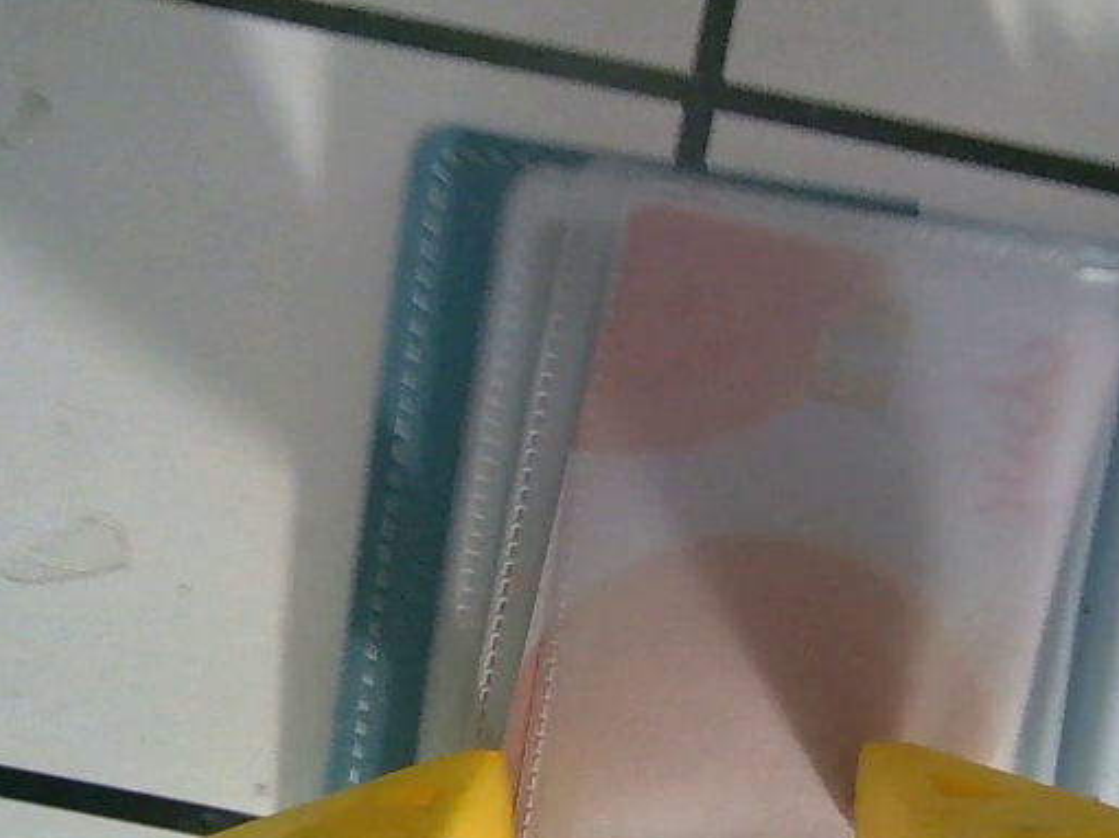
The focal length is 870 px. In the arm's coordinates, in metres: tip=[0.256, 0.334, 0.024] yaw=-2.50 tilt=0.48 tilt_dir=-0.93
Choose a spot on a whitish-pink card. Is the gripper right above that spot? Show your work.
Whitish-pink card: at (719, 600)
Going straight down, the gripper lands at: (682, 788)
Error right in the picture ≈ 0.004 m
Error up in the picture ≈ 0.021 m
Picture right, in the arm's axes = (cos(yaw), sin(yaw)) = (cos(-2.50), sin(-2.50)) = (-0.801, -0.598)
Picture up, in the arm's axes = (-sin(yaw), cos(yaw)) = (0.598, -0.801)
Move = error right × picture right + error up × picture up = 0.004 × (-0.801, -0.598) + 0.021 × (0.598, -0.801) = (0.009, -0.019) m
Target = tip + move = (0.256, 0.334) + (0.009, -0.019) = (0.265, 0.315) m
Distance to move = √(0.009² + (-0.019)²) = 0.021 m
Lined up (within 0.02 m)? 0.021 ≥ 0.02, so no
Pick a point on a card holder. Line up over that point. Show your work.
Card holder: at (388, 513)
Going straight down, the gripper lands at: (682, 788)
Error right in the picture ≈ -0.035 m
Error up in the picture ≈ 0.031 m
Picture right, in the arm's axes = (cos(yaw), sin(yaw)) = (cos(-2.50), sin(-2.50)) = (-0.801, -0.598)
Picture up, in the arm's axes = (-sin(yaw), cos(yaw)) = (0.598, -0.801)
Move = error right × picture right + error up × picture up = -0.035 × (-0.801, -0.598) + 0.031 × (0.598, -0.801) = (0.047, -0.004) m
Target = tip + move = (0.256, 0.334) + (0.047, -0.004) = (0.303, 0.330) m
Distance to move = √(0.047² + (-0.004)²) = 0.047 m
Already lined up (within 0.02 m)? 0.047 ≥ 0.02, so no
